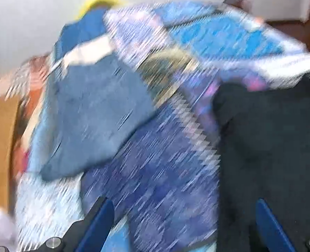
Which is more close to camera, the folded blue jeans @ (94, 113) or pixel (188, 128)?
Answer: pixel (188, 128)
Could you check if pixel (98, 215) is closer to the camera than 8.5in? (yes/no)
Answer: Yes
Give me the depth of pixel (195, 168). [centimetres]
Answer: 21.8
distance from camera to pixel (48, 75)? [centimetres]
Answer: 60.4
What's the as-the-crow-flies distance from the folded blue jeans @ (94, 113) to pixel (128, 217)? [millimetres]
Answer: 256
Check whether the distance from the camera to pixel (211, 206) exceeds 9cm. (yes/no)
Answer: Yes
